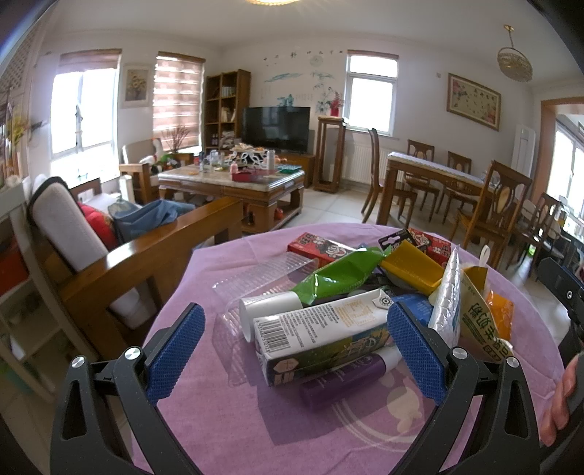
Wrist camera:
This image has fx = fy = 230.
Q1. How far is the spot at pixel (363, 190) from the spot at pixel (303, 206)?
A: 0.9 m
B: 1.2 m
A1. B

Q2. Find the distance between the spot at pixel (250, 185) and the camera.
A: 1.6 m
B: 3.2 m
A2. A

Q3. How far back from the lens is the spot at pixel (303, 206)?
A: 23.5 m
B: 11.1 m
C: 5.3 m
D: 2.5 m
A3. D

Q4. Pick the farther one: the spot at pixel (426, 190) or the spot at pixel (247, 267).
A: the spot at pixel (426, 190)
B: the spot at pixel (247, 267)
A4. A

